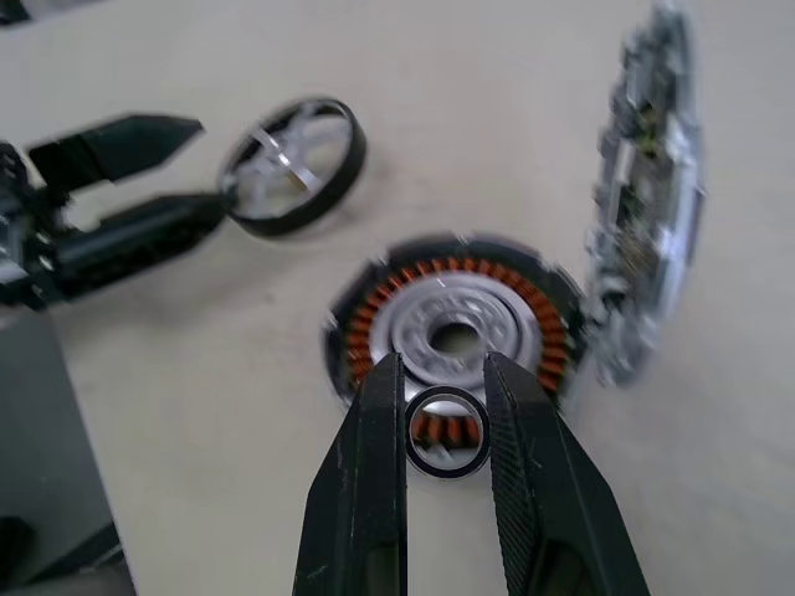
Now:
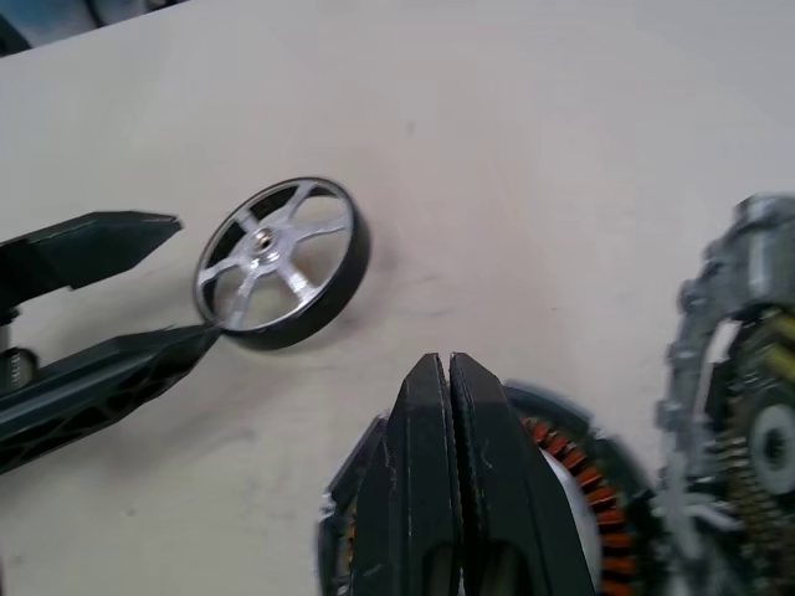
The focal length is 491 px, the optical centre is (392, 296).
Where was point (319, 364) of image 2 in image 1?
[325, 247]
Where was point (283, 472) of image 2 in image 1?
[295, 323]
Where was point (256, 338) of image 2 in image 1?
[271, 226]
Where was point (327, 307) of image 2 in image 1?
[330, 197]
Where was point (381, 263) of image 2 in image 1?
[379, 173]
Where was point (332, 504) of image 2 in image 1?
[333, 320]
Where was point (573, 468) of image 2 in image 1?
[525, 295]
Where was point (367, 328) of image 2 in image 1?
[365, 220]
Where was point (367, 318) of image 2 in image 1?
[365, 213]
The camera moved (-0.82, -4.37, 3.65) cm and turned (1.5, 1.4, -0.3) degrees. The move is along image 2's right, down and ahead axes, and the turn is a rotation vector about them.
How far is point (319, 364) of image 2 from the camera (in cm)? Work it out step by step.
Same point in image 1: (325, 247)
Lens distortion: small
With the camera's turn undone = (325, 247) rotated by (-1.5, -1.4, 0.3) degrees = (313, 259)
Disparity in y = 259 − 364 = -105 px
Pixels from centre = 259 − 296 = -37 px
Depth = (focal length × move down − pixels from centre × move ahead) ÷ disparity = (491 × (-4.37) − (-37) × 3.65) ÷ (-105) = (-2145.67 − (-135.05)) ÷ (-105) = -2010.62 ÷ (-105) = 19.1 cm
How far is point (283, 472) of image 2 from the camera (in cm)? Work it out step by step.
Same point in image 1: (295, 323)
Lens distortion: small
With the camera's turn undone = (295, 323) rotated by (-1.5, -1.4, 0.3) degrees = (282, 336)
Disparity in y = 336 − 472 = -136 px
Pixels from centre = 336 − 296 = 40 px
Depth = (focal length × move down − pixels from centre × move ahead) ÷ disparity = (491 × (-4.37) − 40 × 3.65) ÷ (-136) = (-2145.67 − 146) ÷ (-136) = -2291.67 ÷ (-136) = 16.9 cm
